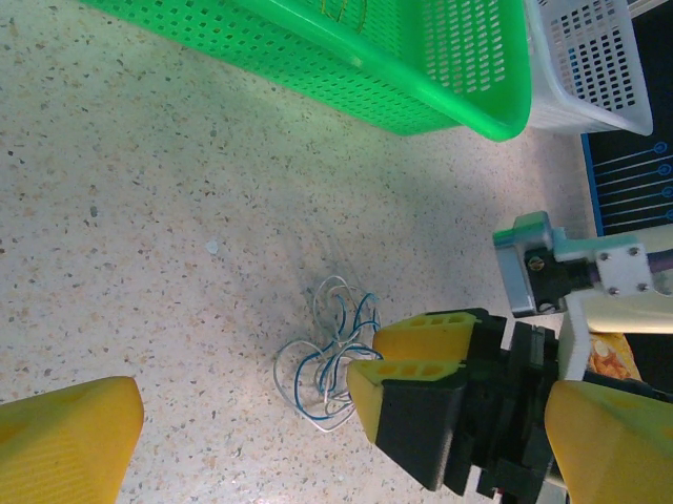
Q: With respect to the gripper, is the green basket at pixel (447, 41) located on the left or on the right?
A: Should be right.
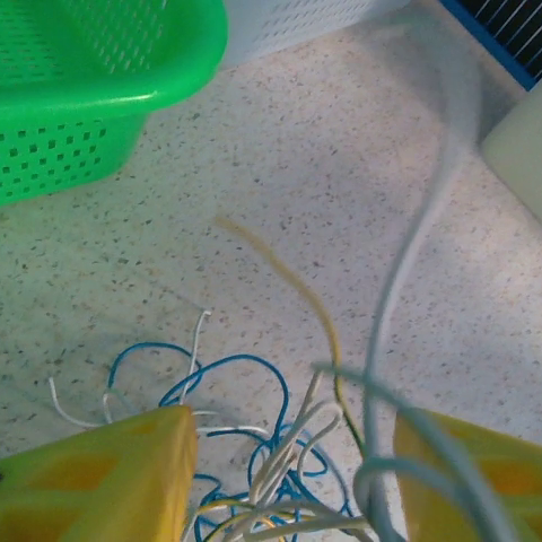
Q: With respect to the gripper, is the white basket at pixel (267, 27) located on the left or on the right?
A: Should be left.
